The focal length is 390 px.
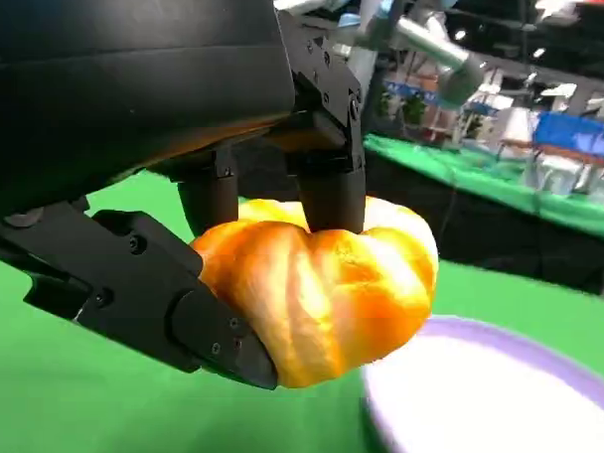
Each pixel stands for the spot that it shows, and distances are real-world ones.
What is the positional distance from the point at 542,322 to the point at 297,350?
1.341ft

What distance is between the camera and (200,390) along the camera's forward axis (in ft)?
0.750

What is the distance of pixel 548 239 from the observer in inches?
33.42

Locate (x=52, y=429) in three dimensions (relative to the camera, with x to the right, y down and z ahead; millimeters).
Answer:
(-119, 97, 185)

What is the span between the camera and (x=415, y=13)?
63.69 inches

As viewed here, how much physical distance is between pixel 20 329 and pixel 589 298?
0.641 meters

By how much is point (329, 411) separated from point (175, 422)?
89 millimetres

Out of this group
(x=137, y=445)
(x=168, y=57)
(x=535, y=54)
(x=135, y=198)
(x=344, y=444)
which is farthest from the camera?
(x=535, y=54)

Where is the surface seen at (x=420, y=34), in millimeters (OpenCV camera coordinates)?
(414, -674, 1353)

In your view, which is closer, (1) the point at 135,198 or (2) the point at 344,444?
(2) the point at 344,444

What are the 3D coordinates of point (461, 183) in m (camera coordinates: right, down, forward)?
(0.346, -0.094, 0.848)

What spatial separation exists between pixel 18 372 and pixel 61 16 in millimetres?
229

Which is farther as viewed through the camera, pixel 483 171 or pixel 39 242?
pixel 483 171

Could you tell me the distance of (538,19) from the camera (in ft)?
16.446

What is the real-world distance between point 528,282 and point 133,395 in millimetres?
521

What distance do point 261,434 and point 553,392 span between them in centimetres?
21.2

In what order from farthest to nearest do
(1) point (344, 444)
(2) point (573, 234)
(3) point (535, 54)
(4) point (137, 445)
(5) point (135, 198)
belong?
(3) point (535, 54) > (2) point (573, 234) > (5) point (135, 198) > (1) point (344, 444) > (4) point (137, 445)

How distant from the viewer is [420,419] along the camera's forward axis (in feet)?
0.767

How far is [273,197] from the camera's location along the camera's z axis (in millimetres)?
970

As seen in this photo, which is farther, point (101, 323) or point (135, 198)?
point (135, 198)

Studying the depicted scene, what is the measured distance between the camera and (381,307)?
123 millimetres

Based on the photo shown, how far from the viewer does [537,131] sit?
3.112 ft

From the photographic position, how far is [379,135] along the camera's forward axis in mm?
1084
